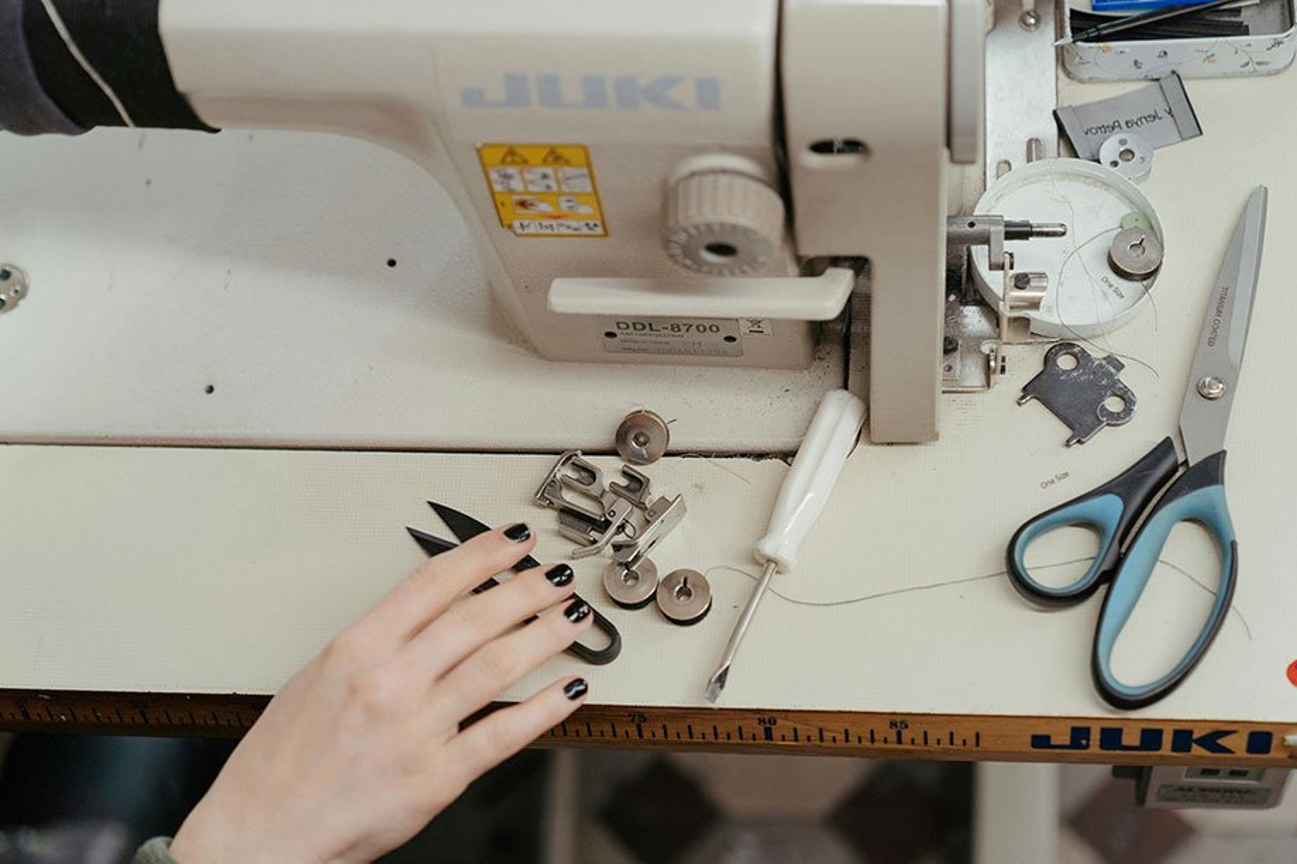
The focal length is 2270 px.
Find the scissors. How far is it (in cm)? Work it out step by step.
Pixel: (1165, 486)
Edges: (1097, 685), (1262, 186)
Apparent size = √((1262 - 1097)² + (685 - 186)²) = 526 px
Physical size ≈ 20.8 cm
Distance = focal length × physical size / apparent size = 2270 × 20.8 / 526 = 89.8 cm
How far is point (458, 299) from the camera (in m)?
1.002
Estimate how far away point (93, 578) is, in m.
0.947
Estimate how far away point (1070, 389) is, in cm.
93.8
